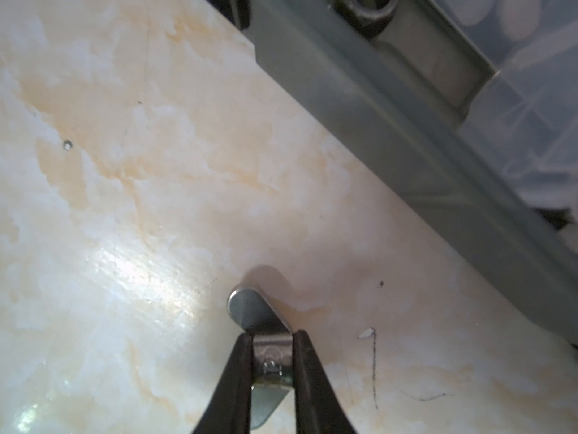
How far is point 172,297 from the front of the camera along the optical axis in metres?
0.099

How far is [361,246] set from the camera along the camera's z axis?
0.347ft

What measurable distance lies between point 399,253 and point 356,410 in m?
0.068

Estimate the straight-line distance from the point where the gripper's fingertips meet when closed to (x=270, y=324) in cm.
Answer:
1.0

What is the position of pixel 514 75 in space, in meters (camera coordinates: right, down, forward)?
(0.083, -0.049, 0.094)

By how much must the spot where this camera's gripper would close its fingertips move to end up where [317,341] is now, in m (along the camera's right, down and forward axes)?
(0.017, 0.002, 0.011)

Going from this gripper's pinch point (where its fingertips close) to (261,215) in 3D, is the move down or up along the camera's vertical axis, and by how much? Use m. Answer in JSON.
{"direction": "up", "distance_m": 0.049}

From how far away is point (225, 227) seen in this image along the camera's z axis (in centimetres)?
9.9

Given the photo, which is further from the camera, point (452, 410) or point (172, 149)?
point (452, 410)

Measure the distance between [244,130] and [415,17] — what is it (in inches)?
3.18

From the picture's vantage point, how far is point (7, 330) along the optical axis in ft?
0.304

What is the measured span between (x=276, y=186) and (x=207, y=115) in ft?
0.124

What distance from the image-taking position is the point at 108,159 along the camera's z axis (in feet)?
0.302

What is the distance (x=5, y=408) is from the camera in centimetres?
9.5

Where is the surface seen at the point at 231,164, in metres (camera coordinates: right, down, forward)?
(-0.024, -0.020, 0.097)

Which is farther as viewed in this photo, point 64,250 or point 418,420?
point 418,420

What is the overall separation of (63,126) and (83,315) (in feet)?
0.233

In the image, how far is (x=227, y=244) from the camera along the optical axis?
0.326 ft

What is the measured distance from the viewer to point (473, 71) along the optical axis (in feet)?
0.339

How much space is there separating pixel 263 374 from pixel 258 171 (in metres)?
0.071

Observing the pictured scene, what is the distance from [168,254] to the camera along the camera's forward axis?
3.83 inches

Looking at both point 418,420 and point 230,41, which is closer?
point 230,41

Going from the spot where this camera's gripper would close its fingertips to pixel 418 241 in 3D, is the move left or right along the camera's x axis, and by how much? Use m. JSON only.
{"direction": "right", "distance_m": 0.061}

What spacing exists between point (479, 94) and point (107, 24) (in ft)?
0.491

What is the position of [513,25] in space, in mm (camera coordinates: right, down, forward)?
(76, -60, 85)
